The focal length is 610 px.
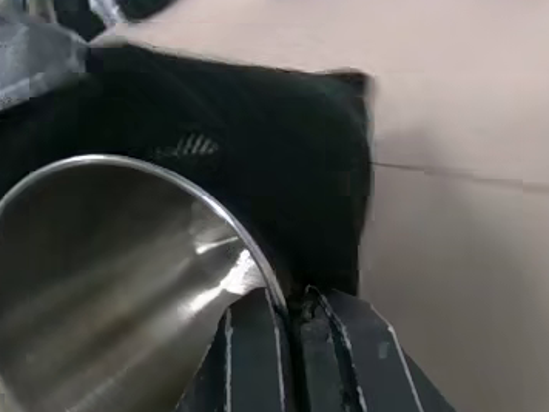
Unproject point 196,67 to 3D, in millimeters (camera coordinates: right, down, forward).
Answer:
(-13, -23, 102)

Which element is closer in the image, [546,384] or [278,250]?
[278,250]

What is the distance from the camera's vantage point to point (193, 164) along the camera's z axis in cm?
9.3

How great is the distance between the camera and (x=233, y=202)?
9.4cm

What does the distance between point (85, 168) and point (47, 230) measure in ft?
0.047

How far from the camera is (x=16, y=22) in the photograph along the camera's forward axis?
8.4 cm

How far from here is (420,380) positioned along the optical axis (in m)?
0.069

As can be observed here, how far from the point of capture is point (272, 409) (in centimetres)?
6.3

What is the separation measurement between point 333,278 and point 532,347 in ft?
0.216

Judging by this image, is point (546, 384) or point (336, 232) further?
point (546, 384)

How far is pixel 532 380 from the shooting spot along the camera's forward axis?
135 mm

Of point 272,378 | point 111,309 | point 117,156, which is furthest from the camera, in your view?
point 111,309

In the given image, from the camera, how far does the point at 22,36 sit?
0.083 m

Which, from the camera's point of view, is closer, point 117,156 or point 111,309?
point 117,156

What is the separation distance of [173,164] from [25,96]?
0.077 ft

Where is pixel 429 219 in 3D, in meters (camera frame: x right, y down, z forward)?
(0.047, 0.005, 0.189)

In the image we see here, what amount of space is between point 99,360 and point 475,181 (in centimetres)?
12.9

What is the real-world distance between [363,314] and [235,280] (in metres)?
0.055

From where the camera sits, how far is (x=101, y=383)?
116 mm

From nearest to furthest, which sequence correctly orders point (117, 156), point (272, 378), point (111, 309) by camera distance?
point (272, 378), point (117, 156), point (111, 309)

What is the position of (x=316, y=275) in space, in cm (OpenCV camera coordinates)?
(0.7, 1.1, 10.0)

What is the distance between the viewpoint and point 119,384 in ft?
0.388
